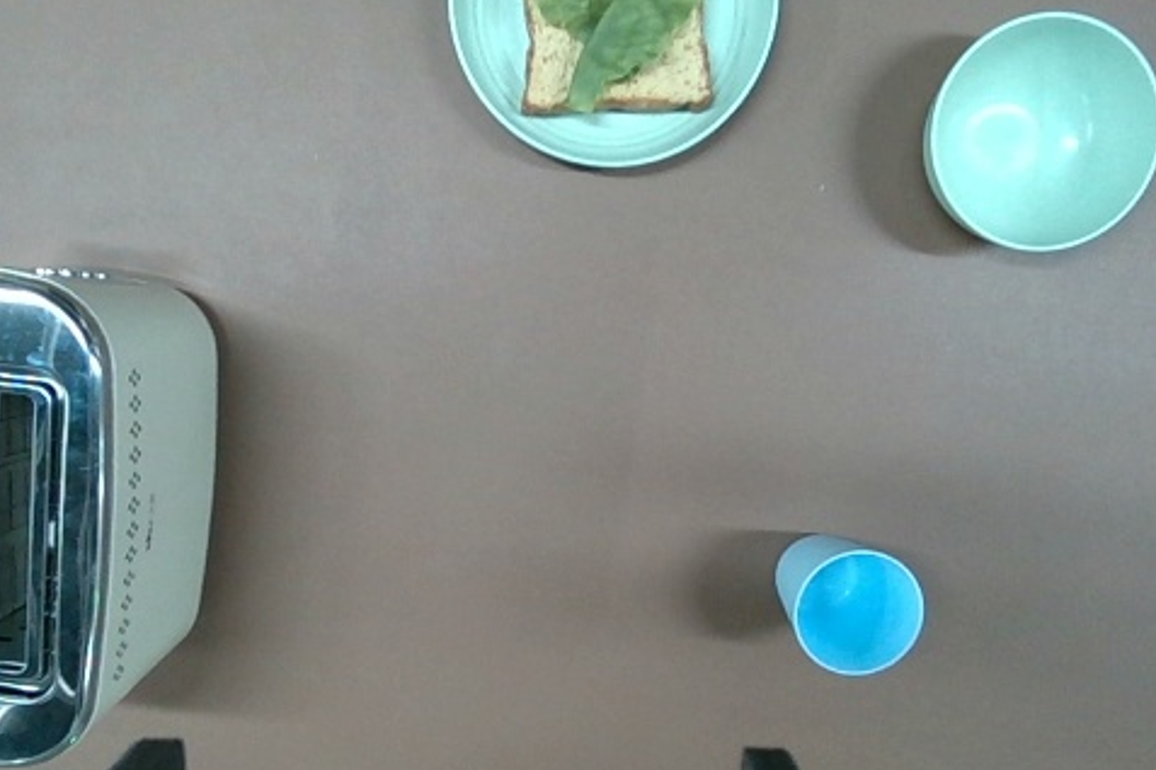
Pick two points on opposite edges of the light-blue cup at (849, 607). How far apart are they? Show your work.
Physical span ≈ 8.0 cm
Endpoints: (849, 541), (849, 674)
Span in pixels = 674 - 541 = 133 px
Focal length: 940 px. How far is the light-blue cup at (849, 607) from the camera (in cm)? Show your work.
Depth = focal length × physical span / span in pixels = 940 × 8.0 / 133 = 56.5 cm
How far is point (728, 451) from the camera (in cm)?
62.5
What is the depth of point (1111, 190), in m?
0.560
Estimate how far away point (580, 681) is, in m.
0.650
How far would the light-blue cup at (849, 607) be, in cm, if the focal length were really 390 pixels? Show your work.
Depth = focal length × physical span / span in pixels = 390 × 8.0 / 133 = 23.5 cm
